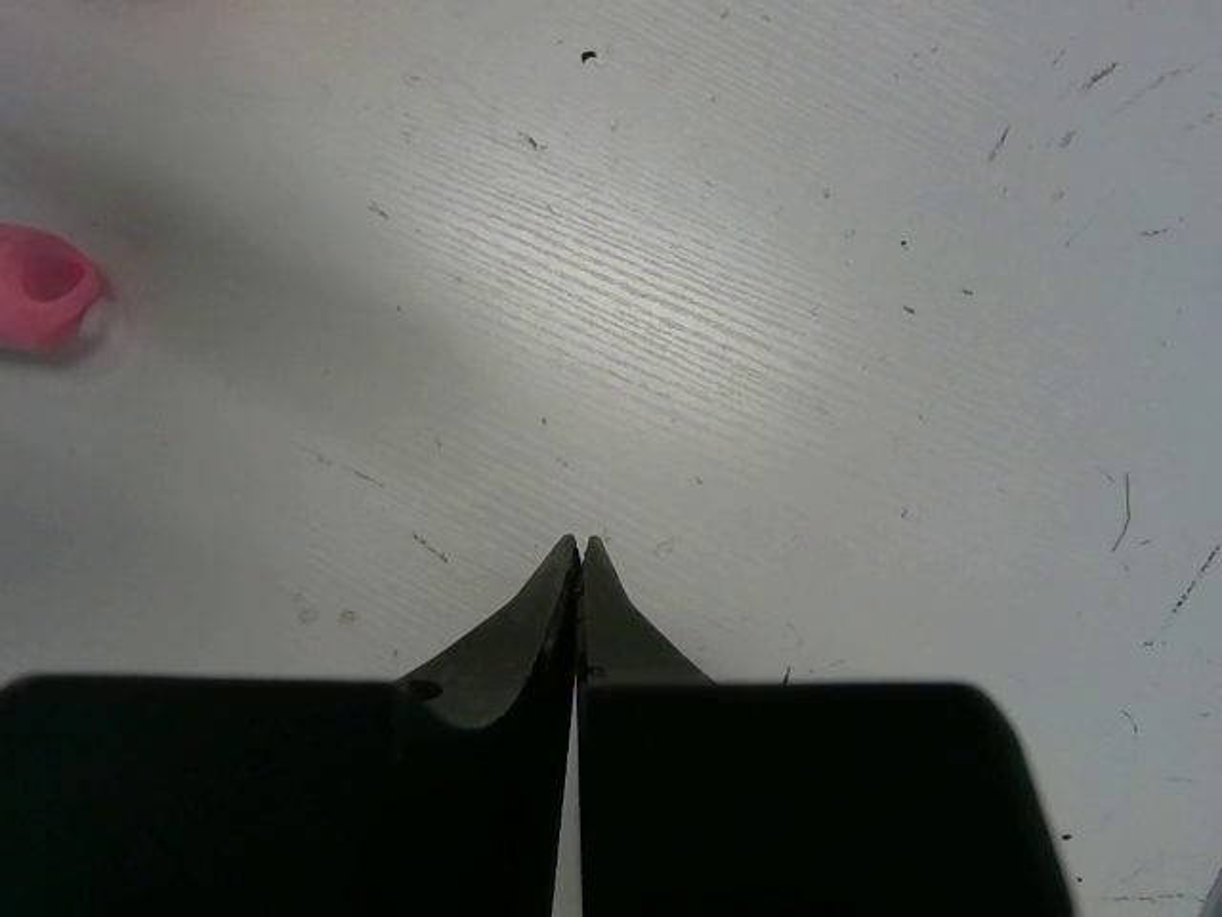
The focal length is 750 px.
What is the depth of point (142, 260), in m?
0.279
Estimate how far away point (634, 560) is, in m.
0.274
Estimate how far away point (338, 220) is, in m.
0.276
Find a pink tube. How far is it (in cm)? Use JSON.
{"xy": [48, 281], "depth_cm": 25.6}
